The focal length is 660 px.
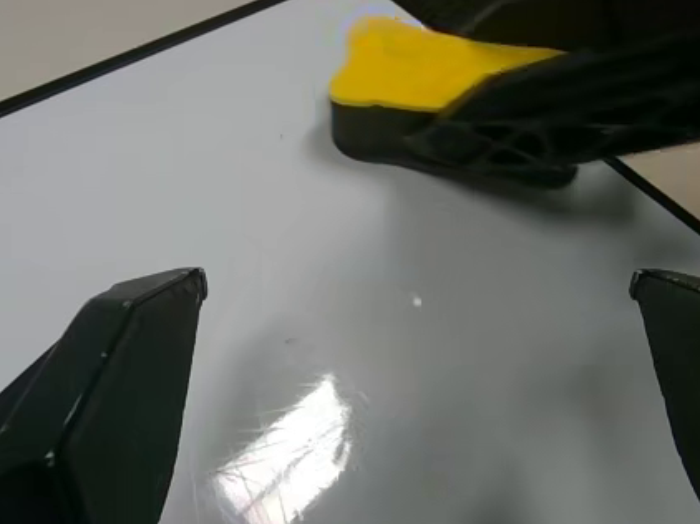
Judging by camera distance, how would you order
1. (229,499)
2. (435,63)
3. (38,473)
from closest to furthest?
1. (38,473)
2. (229,499)
3. (435,63)

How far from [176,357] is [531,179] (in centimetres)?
12.5

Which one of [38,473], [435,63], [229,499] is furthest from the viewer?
[435,63]

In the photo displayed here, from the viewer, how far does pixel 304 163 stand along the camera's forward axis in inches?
7.13

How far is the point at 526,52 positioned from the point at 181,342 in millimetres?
120

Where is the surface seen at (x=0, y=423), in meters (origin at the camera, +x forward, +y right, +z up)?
(0.064, -0.033, -0.015)

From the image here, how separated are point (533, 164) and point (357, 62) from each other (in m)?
0.056

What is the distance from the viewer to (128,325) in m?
0.075

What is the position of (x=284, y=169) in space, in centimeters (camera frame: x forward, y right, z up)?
(17.8, -1.8, 2.5)

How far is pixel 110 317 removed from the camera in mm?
76

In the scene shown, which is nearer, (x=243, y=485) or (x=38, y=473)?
(x=38, y=473)

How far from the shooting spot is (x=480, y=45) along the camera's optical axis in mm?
171

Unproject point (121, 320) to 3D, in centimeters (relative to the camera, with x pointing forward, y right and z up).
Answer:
(7.5, -2.6, -0.7)

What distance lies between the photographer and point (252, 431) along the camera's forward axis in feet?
0.428

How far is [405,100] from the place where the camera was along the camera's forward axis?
16.8 cm

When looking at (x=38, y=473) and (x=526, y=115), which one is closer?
(x=38, y=473)

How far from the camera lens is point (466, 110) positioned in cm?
15.7

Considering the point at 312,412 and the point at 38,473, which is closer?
the point at 38,473

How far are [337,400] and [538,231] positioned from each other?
0.251 feet

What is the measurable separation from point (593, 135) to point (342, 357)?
78 mm

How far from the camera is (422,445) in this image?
5.27 inches

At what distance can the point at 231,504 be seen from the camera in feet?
0.400

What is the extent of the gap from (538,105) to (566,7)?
0.032m
